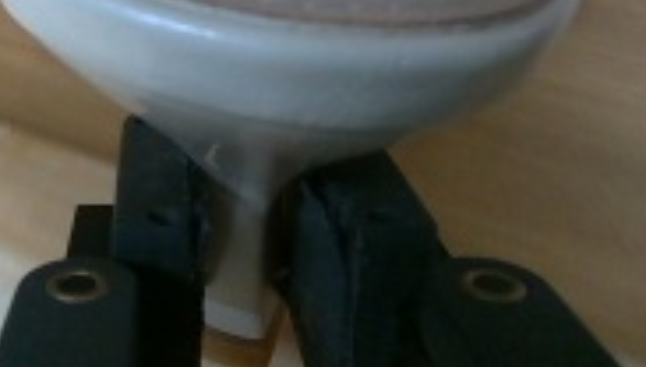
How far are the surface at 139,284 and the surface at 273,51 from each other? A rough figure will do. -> In the real scene, the surface at 139,284 and the surface at 273,51 are separated by 3 centimetres, point to point.
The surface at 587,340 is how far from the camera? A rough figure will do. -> The camera is separated from the surface at 587,340 by 7 centimetres.
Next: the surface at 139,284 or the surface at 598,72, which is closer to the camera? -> The nearer to the camera, of the surface at 139,284 and the surface at 598,72, is the surface at 139,284.
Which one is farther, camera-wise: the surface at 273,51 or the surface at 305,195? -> Comparing the surface at 273,51 with the surface at 305,195, the object at greater depth is the surface at 305,195.
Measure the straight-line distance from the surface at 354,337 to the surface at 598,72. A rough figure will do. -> A straight line from the surface at 354,337 to the surface at 598,72 would be 11 centimetres long.
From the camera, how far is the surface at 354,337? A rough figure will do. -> The surface at 354,337 is at a depth of 8 centimetres.
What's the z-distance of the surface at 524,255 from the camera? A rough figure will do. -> The depth of the surface at 524,255 is 14 centimetres.
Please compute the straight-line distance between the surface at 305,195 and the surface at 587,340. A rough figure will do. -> Between the surface at 305,195 and the surface at 587,340, the distance is 3 centimetres.
